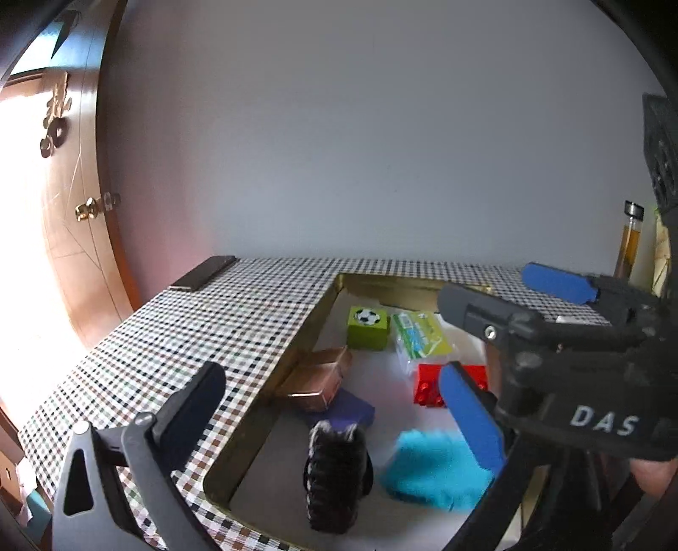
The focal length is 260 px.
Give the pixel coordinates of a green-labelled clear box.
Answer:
(420, 336)

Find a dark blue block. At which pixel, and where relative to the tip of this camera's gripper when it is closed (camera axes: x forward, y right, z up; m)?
(352, 409), offset (0.040, 0.015, -0.051)

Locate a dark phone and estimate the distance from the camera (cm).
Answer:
(204, 272), 47.7 cm

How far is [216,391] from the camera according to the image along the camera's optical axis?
90 millimetres

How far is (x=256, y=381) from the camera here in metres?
0.234

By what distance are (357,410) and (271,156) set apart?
0.489m

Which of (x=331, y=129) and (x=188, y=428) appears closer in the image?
(x=188, y=428)

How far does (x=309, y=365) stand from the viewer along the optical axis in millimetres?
204

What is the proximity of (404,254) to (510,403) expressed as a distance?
467 mm

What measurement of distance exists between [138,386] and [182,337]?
0.096m

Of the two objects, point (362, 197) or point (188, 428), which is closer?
point (188, 428)

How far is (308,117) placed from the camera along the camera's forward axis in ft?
1.383

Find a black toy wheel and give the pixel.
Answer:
(337,475)

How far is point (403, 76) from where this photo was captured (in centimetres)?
34.6

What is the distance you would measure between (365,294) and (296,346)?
0.136 metres

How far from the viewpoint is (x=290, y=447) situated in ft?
0.526

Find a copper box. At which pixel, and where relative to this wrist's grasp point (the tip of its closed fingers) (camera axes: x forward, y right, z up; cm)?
[316, 379], offset (4.7, -1.1, -3.0)

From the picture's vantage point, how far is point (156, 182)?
54.6 cm

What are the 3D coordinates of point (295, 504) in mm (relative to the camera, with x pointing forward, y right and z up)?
(120, -22, -135)

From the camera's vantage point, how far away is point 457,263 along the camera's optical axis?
18.64 inches

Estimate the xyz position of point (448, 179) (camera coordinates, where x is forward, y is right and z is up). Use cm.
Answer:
(42.1, 22.0, 20.5)

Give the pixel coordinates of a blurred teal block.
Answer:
[432, 468]

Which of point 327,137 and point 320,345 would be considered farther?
point 327,137
